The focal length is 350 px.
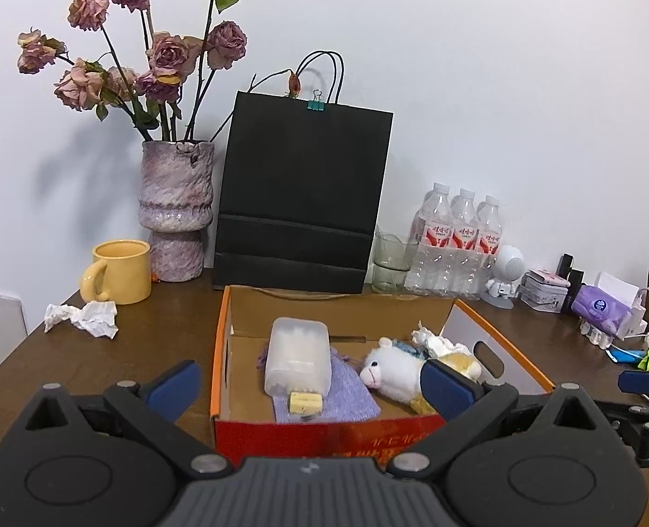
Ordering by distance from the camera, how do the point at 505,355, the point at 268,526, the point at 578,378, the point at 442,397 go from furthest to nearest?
1. the point at 578,378
2. the point at 505,355
3. the point at 442,397
4. the point at 268,526

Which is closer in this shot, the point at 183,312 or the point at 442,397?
the point at 442,397

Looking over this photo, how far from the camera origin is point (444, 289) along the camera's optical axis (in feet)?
2.28

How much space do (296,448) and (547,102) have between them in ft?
2.77

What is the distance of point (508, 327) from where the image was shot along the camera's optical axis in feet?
1.96

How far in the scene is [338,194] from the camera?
0.54 metres

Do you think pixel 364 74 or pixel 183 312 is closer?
pixel 183 312

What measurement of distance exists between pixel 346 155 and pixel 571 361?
53.3 cm

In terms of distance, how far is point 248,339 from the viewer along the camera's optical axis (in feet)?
1.41

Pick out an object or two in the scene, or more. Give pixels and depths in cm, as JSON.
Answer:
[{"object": "yellow mug", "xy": [121, 271], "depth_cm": 43.7}, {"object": "translucent plastic case", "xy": [296, 354], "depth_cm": 33.2}, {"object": "cardboard box", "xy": [458, 328], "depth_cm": 46.9}, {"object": "small yellow block", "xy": [306, 403], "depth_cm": 31.2}, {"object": "lilac knitted pouch", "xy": [340, 395], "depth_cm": 33.2}]

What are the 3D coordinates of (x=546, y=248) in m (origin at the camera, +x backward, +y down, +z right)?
(-0.743, -0.042, 0.561)

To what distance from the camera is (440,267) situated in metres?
0.67

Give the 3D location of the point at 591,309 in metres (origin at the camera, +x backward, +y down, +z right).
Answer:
(-0.573, 0.090, 0.577)

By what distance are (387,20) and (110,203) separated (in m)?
0.67

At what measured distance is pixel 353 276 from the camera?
0.58m

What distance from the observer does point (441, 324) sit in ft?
1.63

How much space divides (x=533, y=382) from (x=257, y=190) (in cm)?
46.7

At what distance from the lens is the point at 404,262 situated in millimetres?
666
